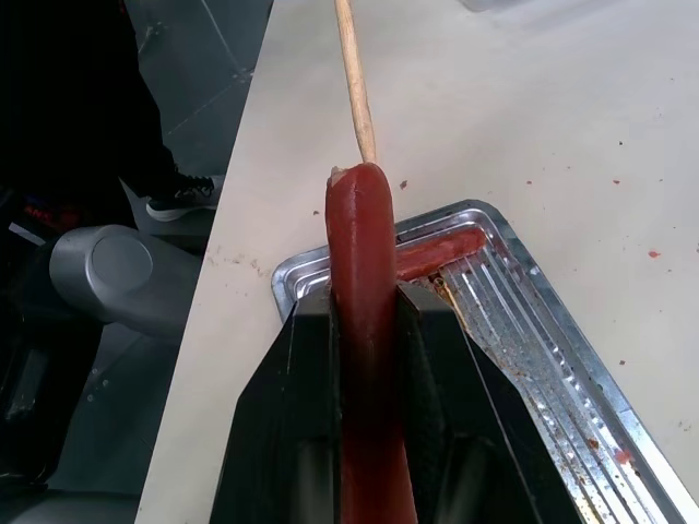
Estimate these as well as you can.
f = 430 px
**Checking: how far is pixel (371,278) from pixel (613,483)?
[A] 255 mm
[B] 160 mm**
B

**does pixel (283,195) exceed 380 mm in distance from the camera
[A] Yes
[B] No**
B

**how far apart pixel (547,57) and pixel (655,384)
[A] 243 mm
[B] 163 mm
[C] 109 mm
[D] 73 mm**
A

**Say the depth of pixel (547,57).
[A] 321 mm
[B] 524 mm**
A

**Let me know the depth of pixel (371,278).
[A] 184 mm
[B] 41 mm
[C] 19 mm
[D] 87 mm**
D

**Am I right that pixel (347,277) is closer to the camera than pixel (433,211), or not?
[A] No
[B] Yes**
B

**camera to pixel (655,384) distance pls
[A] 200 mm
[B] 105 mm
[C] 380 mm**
A

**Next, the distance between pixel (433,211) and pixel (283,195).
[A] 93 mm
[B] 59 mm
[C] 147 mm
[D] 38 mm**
A

